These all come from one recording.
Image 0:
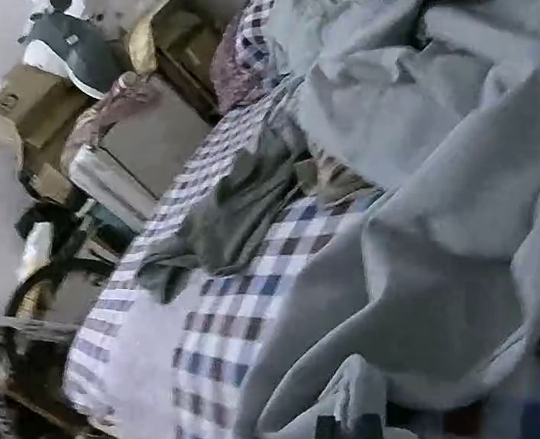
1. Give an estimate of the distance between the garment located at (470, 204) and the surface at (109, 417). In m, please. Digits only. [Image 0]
0.729
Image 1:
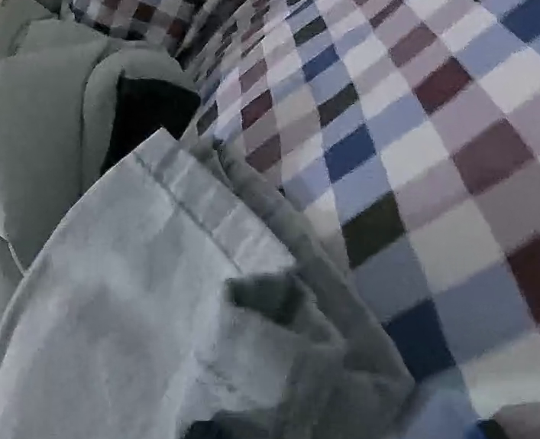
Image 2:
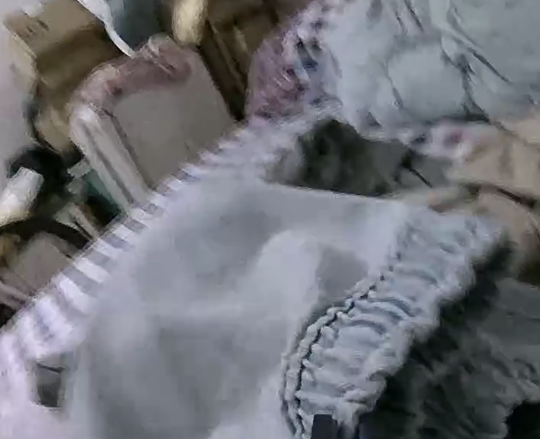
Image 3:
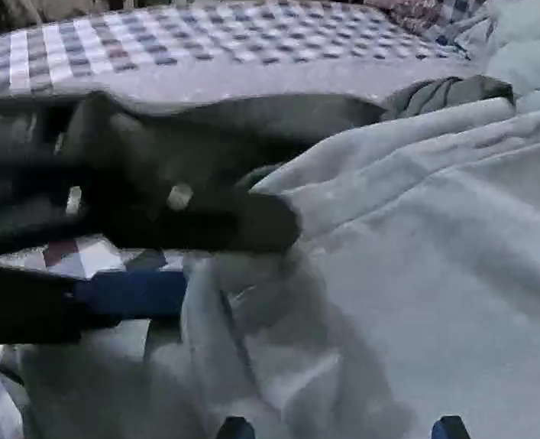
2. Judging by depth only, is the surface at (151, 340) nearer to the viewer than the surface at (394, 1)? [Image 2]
yes
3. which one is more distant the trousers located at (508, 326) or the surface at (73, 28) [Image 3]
surface at (73, 28)
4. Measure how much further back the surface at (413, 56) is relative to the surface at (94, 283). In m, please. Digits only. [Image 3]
0.544
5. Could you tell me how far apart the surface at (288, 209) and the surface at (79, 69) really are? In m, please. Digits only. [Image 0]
1.474
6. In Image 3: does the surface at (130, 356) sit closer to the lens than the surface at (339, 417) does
no
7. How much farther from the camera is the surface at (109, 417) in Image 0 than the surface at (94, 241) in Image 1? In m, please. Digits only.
0.502
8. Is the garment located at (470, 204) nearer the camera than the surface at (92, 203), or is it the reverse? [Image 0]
garment located at (470, 204)
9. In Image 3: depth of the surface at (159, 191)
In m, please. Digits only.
0.124
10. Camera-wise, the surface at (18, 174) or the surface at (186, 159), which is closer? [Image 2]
surface at (186, 159)
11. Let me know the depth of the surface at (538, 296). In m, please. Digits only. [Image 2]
0.197
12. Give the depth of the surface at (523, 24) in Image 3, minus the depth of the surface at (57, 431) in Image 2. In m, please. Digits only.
0.274
